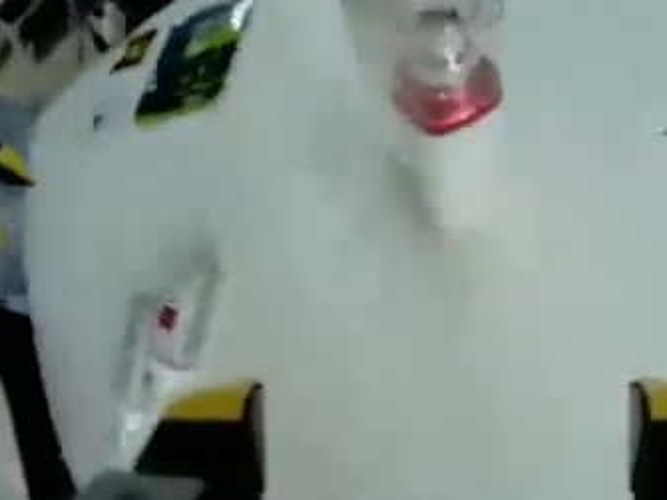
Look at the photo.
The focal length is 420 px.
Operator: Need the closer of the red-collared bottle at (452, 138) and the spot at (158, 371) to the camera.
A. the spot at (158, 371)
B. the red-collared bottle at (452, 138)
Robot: B
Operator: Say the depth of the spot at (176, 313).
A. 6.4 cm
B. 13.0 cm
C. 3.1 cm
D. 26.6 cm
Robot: D
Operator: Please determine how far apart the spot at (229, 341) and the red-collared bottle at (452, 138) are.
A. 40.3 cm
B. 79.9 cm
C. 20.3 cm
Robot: C
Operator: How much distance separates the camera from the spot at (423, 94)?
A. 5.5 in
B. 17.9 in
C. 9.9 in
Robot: A
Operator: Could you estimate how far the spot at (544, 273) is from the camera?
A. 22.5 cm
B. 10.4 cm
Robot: A
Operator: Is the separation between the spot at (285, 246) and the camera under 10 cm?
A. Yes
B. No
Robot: B
